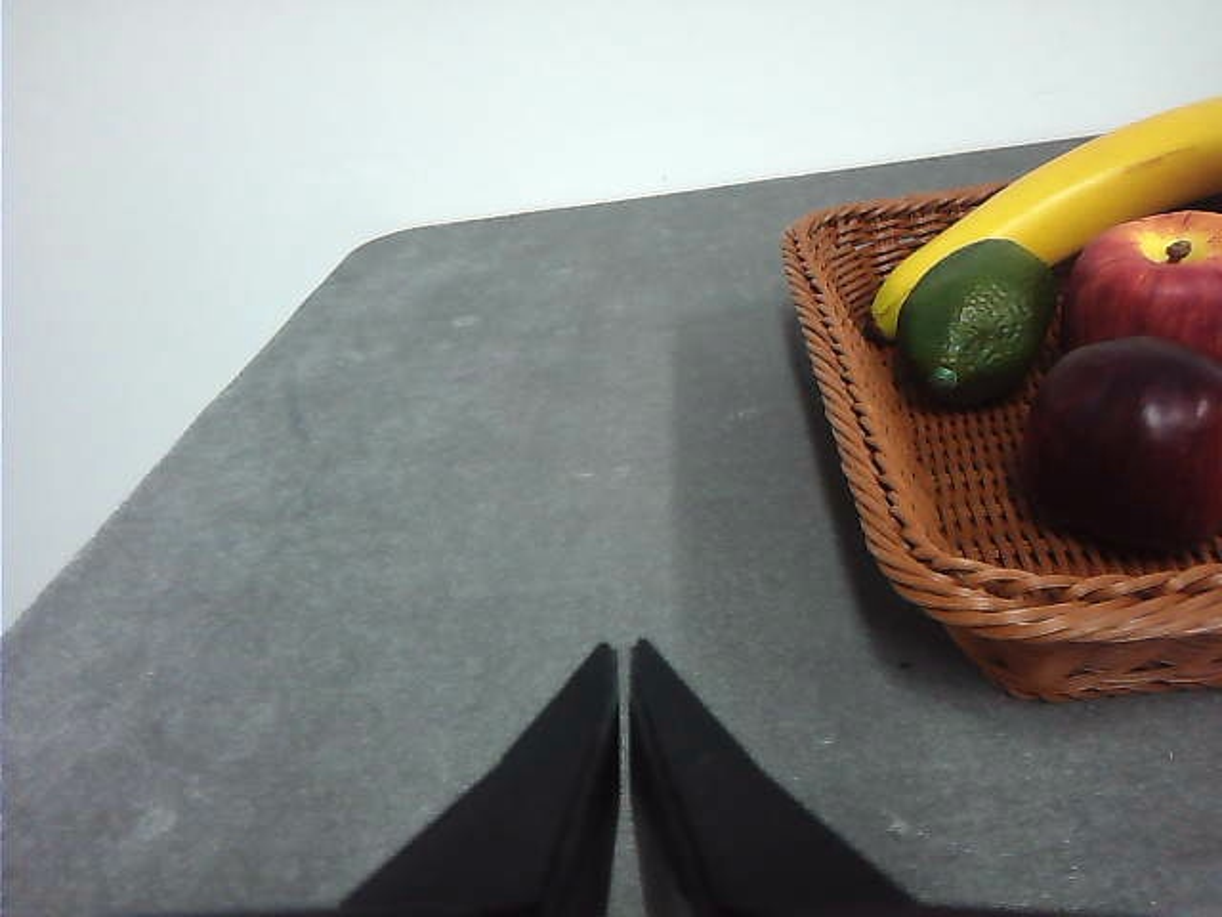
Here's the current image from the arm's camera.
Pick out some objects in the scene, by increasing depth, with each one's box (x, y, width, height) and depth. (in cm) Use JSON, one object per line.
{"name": "dark red apple", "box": [1022, 336, 200, 212], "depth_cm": 24.9}
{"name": "red apple", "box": [1062, 210, 160, 151], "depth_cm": 29.6}
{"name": "brown wicker basket", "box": [783, 185, 439, 514], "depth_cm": 30.5}
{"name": "green avocado", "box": [897, 239, 159, 168], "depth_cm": 32.8}
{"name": "yellow banana", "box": [873, 96, 349, 242], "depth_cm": 35.8}

